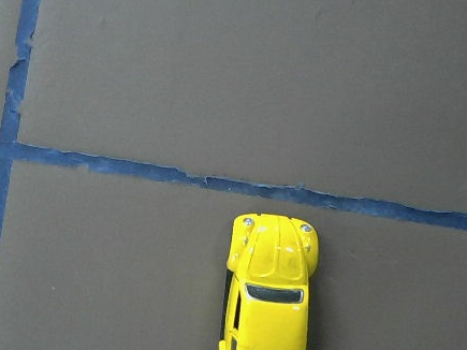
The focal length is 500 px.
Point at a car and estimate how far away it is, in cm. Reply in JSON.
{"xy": [273, 260], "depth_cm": 26.0}
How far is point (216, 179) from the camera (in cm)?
28.7
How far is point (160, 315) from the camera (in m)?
0.282
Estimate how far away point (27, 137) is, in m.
0.282
